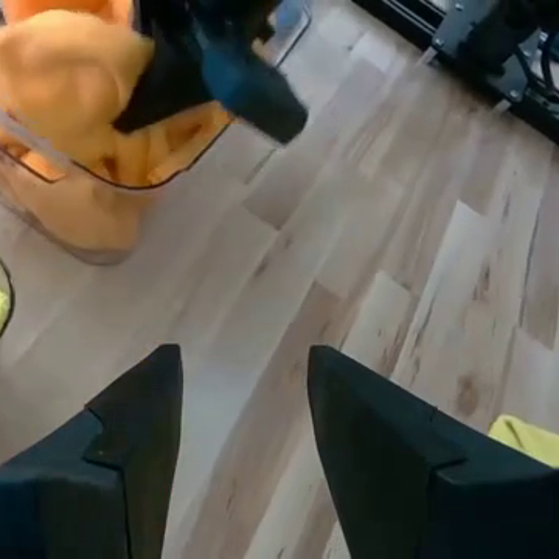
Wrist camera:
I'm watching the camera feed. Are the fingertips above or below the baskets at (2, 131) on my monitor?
Below.
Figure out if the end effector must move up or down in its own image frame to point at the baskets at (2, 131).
Up.
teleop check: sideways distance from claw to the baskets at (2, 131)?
12.6 centimeters left.
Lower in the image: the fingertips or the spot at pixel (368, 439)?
The spot at pixel (368, 439).
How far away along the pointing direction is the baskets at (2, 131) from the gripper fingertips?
19.9 centimeters.
